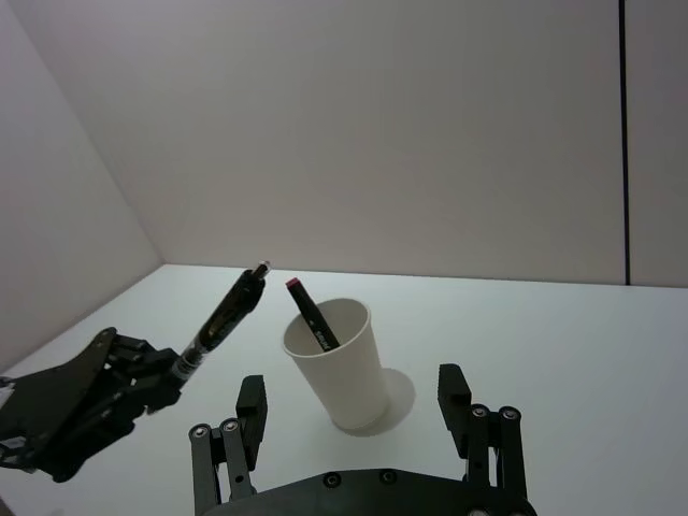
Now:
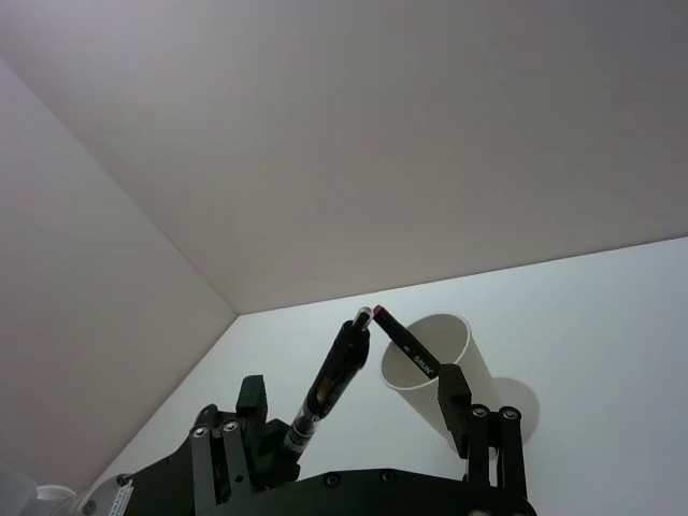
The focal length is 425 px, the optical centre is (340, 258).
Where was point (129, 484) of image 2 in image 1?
[10, 386]
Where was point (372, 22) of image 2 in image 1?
[355, 16]
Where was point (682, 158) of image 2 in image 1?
[579, 215]
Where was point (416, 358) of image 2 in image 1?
[318, 333]
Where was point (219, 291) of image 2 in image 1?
[149, 235]
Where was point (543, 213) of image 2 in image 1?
[463, 233]
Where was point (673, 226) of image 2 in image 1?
[561, 270]
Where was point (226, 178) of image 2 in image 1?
[181, 124]
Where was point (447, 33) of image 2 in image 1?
[418, 49]
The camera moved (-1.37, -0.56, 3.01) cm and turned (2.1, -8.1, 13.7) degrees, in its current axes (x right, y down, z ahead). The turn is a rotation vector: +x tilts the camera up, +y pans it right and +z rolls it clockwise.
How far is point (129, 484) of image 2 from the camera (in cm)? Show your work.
In image 1: (10, 386)
Lens distortion: small
With the camera's turn undone = (10, 386) rotated by (-2.1, 8.1, -13.7) degrees = (130, 454)
Shift in y = 454 − 484 = -30 px
Pixels from centre = 454 − 258 = 196 px
Depth = (focal length × move down − pixels from centre × move ahead) ÷ shift = (425 × (-0.56) − 196 × 3.01) ÷ (-30) = (-238 − 589.96) ÷ (-30) = -827.96 ÷ (-30) = 27.6 cm
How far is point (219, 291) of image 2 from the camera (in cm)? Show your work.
In image 1: (149, 235)
Lens distortion: small
With the camera's turn undone = (149, 235) rotated by (-2.1, 8.1, -13.7) degrees = (219, 288)
Shift in y = 288 − 291 = -3 px, too small to triangulate
Depth ≈ 102.7 cm
